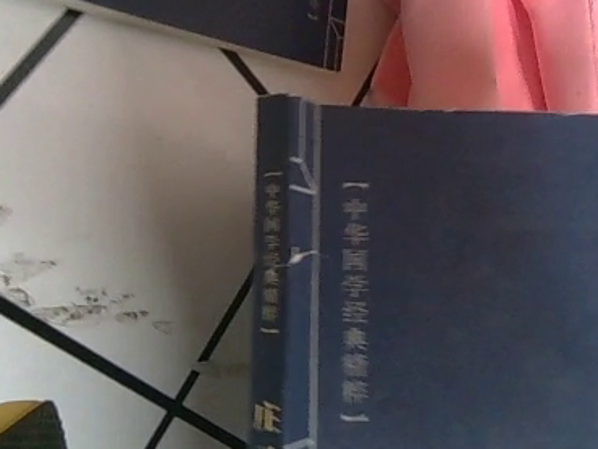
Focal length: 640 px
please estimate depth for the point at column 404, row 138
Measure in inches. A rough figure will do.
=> About 5 in.
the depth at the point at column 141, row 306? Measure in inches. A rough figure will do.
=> It's 8 in away.
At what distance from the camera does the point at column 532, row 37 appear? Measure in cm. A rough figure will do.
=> It's roughly 22 cm from the lens.
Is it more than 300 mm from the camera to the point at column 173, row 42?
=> Nope.
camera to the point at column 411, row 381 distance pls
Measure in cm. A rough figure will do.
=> It's roughly 13 cm from the lens.
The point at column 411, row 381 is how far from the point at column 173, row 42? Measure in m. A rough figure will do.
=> The distance is about 0.12 m.
